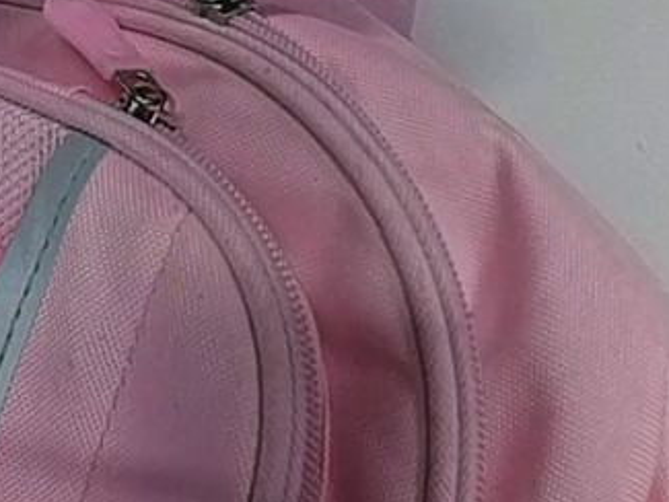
1. Is the spot at pixel <315, 342> at less than 180 millimetres from the camera? Answer yes or no.
yes
2. how far away is the spot at pixel <223, 317> from the camera in this shot
Tell me briefly.
Approximately 98 millimetres.
3. distance from camera to the spot at pixel <245, 241>? Tell me briefly.
About 101 millimetres from the camera.
4. From this vantage point, how far off is the spot at pixel <254, 180>? Answer in a sentence.
The depth is 107 millimetres.
5. Find the distance between the spot at pixel <184, 54> and the camera. Answer in a sentence.
It's 117 millimetres away.
6. camera to the spot at pixel <303, 305> distance pls
Answer in a sentence.
I'd estimate 98 millimetres.
7. What's the distance between the spot at pixel <303, 305> and the spot at pixel <184, 54>? Tell me briefly.
~51 millimetres
